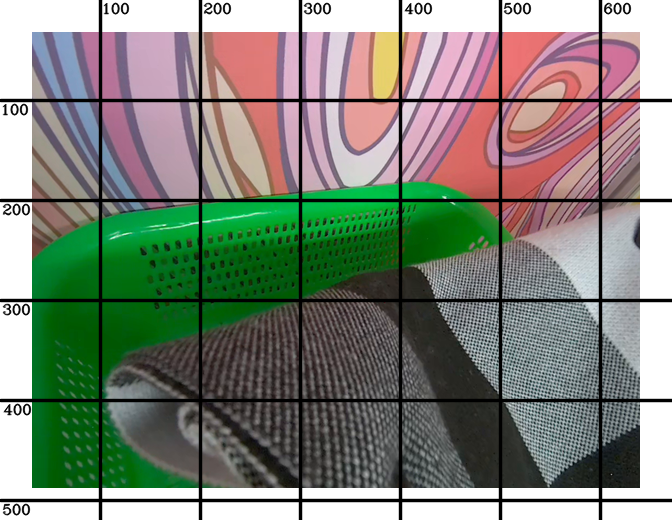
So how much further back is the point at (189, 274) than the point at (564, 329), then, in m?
0.100 m
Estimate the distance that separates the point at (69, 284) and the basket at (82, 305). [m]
0.016 m
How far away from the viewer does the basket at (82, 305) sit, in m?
0.238 m
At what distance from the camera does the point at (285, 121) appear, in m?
0.283 m
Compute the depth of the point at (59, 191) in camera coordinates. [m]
0.257 m
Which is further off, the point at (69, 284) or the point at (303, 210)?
the point at (303, 210)
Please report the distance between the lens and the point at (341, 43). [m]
0.260 m
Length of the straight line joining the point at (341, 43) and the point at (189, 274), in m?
0.187 m
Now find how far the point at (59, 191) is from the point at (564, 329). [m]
0.316 m
